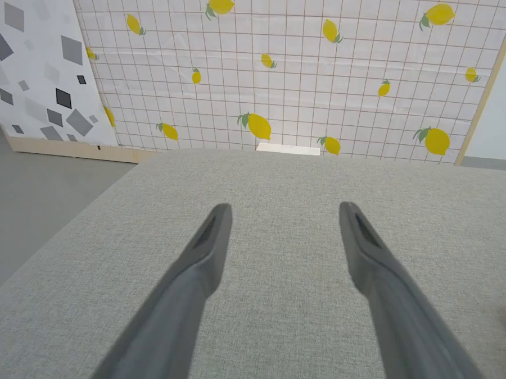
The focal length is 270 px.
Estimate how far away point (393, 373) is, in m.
0.061
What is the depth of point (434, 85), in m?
0.801
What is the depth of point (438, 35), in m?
0.731
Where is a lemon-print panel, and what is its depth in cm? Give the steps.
Pixel: (280, 72)
Edge pixels: (96, 81), (493, 81)
Size in pixels = 493 - 96 = 397 px
Real size: about 128.7 cm
Distance from the camera = focal length * real size / size in pixels = 270 * 128.7 / 397 = 87.5 cm
